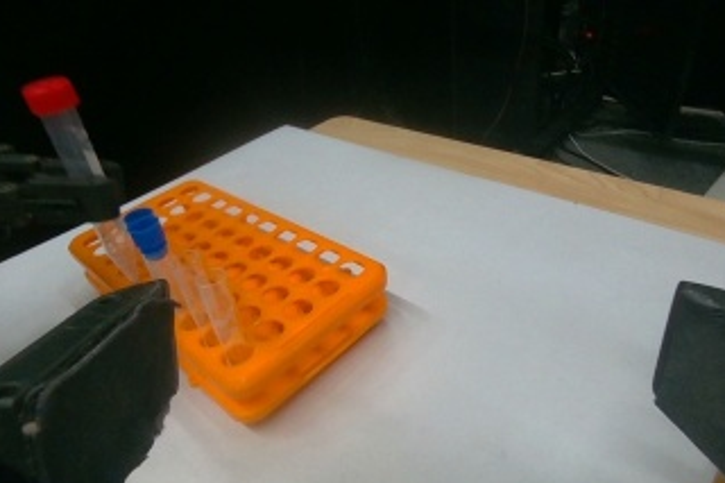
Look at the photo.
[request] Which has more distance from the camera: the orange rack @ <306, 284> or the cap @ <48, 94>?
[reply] the orange rack
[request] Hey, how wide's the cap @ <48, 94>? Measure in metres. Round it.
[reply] 0.02 m
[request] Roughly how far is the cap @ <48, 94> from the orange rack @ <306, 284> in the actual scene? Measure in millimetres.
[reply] 165 mm
